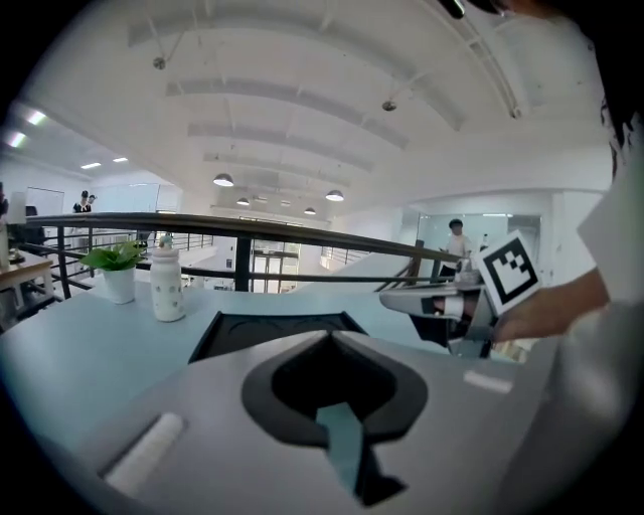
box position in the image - 253,333
